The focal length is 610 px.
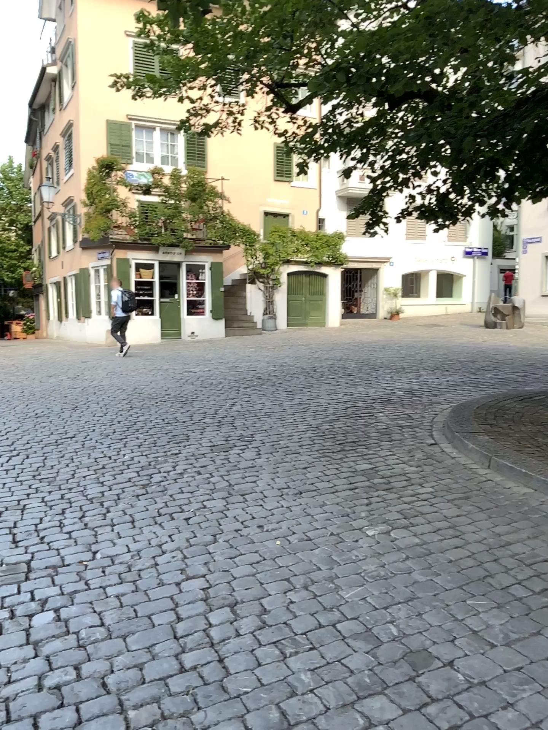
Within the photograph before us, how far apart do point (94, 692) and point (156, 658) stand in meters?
0.28

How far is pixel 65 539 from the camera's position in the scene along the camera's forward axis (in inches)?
144

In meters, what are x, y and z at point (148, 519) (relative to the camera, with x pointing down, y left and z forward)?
(1.01, 0.82, 3.94)

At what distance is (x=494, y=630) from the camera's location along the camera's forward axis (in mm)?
2596

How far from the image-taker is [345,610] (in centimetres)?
276

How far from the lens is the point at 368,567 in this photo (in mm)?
3176

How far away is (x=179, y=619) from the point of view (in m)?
2.72

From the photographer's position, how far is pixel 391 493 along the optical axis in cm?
431

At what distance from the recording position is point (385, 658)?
2.41m

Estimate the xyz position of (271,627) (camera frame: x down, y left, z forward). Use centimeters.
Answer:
(114, 2, 263)

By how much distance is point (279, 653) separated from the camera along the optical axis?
2.44 m

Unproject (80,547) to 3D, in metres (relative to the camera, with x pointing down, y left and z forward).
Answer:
(1.07, 1.13, 3.52)

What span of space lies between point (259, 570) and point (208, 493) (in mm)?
1325

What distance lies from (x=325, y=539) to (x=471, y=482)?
1488 millimetres

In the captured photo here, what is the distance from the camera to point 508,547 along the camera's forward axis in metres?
3.39
